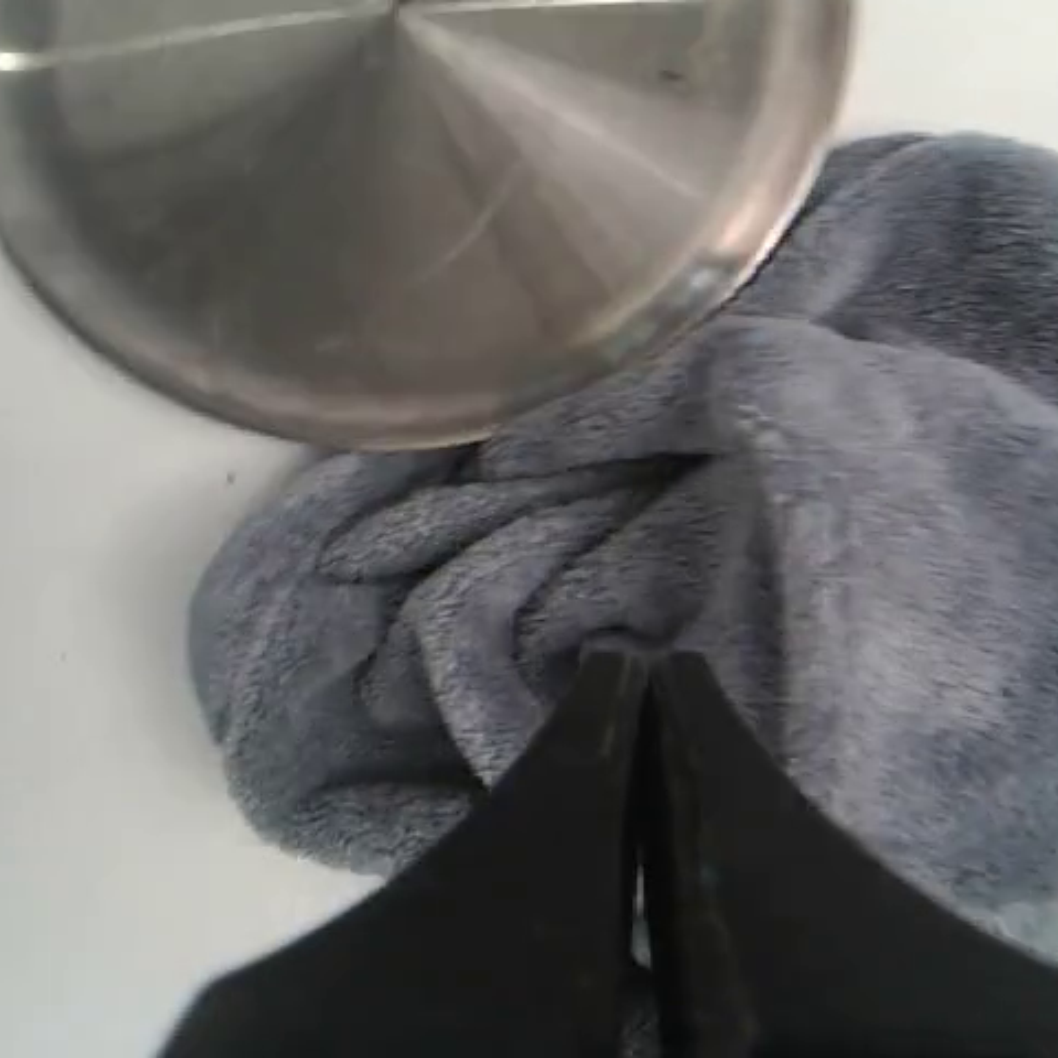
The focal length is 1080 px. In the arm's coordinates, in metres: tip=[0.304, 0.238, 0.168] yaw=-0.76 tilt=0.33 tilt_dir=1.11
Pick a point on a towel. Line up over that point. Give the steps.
Towel: pixel (986, 488)
Where the gripper would land: (681, 621)
Gap right in the image ~ 0.058 m
Gap up in the image ~ 0.030 m
Image right, in the arm's axes = (cos(yaw), sin(yaw)) = (cos(-0.76), sin(-0.76)) = (0.725, -0.689)
Image up, in the arm's axes = (-sin(yaw), cos(yaw)) = (0.689, 0.725)
Move = gap right * image right + gap up * image up = 0.058 * (0.725, -0.689) + 0.030 * (0.689, 0.725) = (0.063, -0.018) m
Goal = tip + move = (0.304, 0.238) + (0.063, -0.018) = (0.367, 0.220) m
Length of the move = sqrt(0.063**2 + (-0.018)**2) = 0.066 m
Lined up before the move (within 0.02 m)? 0.066 >= 0.02, so no
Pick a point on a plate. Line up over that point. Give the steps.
Plate: pixel (371, 199)
Where the gripper would land: (681, 621)
Gap right in the image ~ -0.091 m
Gap up in the image ~ 0.105 m
Image right, in the arm's axes = (cos(yaw), sin(yaw)) = (cos(-0.76), sin(-0.76)) = (0.725, -0.689)
Image up, in the arm's axes = (-sin(yaw), cos(yaw)) = (0.689, 0.725)
Move = gap right * image right + gap up * image up = -0.091 * (0.725, -0.689) + 0.105 * (0.689, 0.725) = (0.006, 0.139) m
Goal = tip + move = (0.304, 0.238) + (0.006, 0.139) = (0.310, 0.377) m
Length of the move = sqrt(0.006**2 + 0.139**2) = 0.139 m
Lined up before the move (within 0.02 m)? 0.139 >= 0.02, so no
